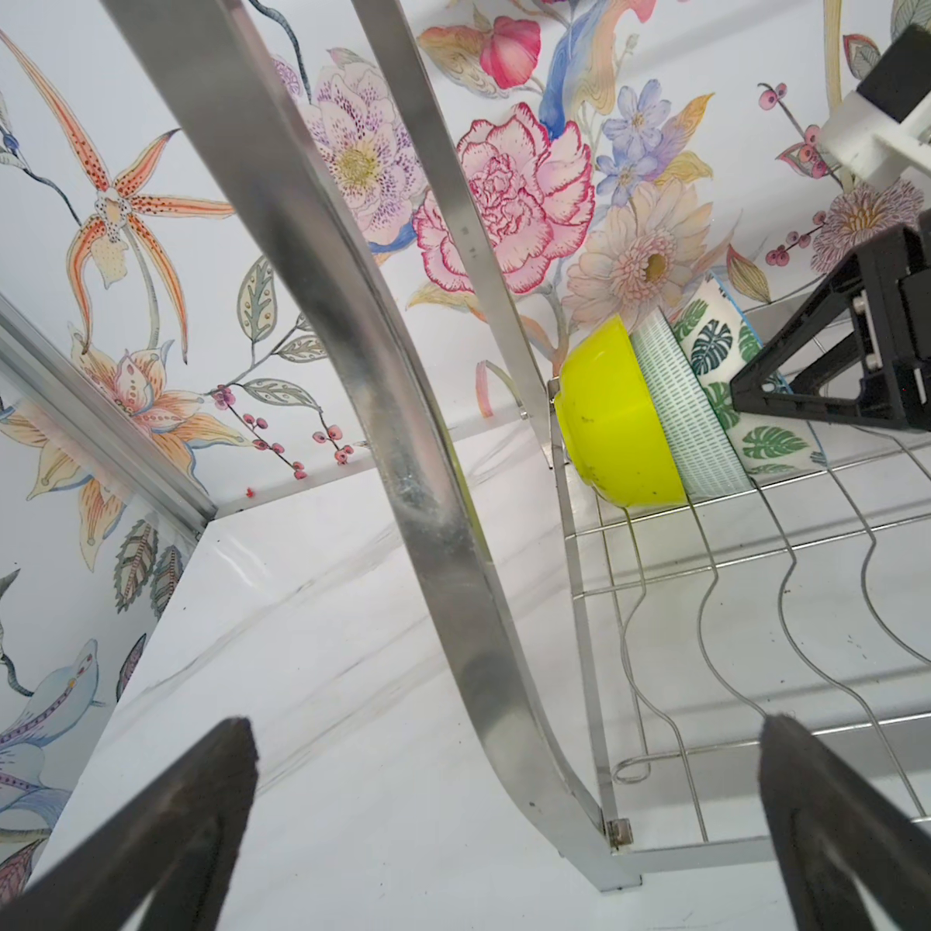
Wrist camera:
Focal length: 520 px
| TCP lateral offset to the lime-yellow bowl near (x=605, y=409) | 2.1 inches right. |
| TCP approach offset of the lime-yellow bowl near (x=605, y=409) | 7.5 inches. |
